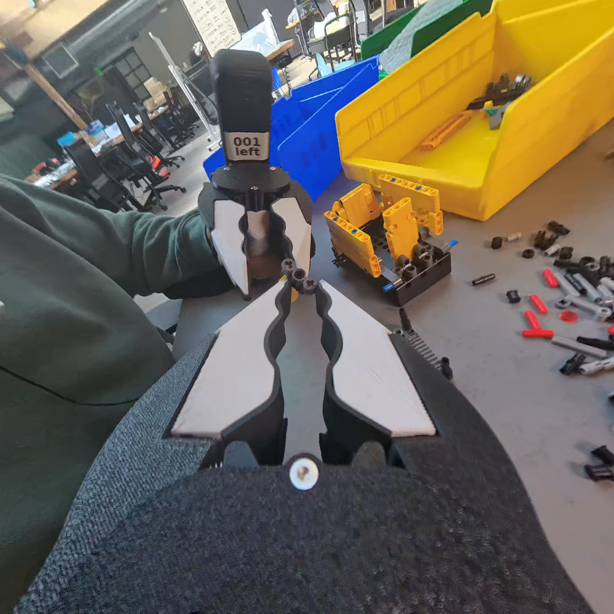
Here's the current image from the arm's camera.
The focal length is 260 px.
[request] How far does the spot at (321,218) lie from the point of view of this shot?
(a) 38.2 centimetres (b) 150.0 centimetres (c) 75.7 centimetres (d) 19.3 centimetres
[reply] a
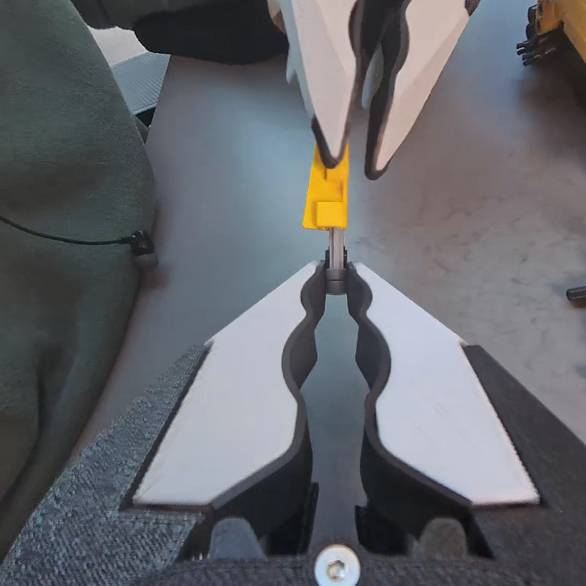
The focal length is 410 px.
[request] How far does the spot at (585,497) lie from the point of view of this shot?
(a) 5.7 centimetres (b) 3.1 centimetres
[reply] a
